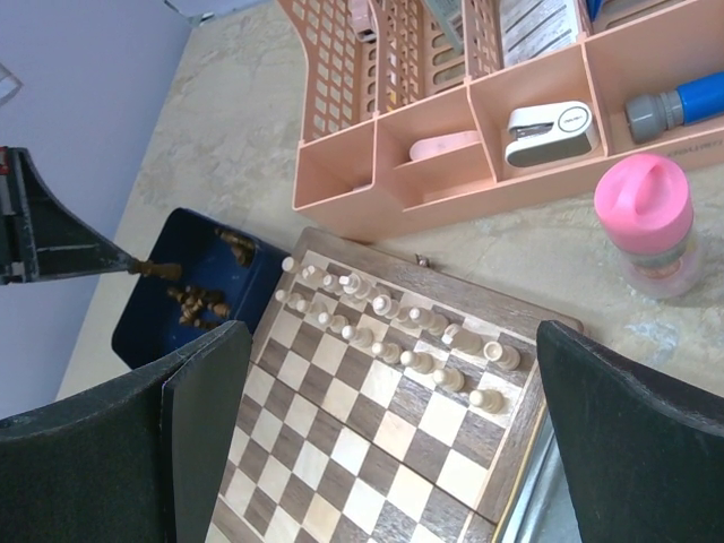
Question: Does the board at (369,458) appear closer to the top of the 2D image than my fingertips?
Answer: No.

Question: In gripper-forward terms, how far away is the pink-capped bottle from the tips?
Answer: Along the tool axis, the pink-capped bottle sits beyond the tool tip by 88 millimetres.

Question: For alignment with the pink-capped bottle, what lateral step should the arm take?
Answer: The side-to-side move that centers the gripper on the pink-capped bottle is 114 millimetres to the right.

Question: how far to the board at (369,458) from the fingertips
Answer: The distance separating the board at (369,458) from the fingertips is 259 millimetres.

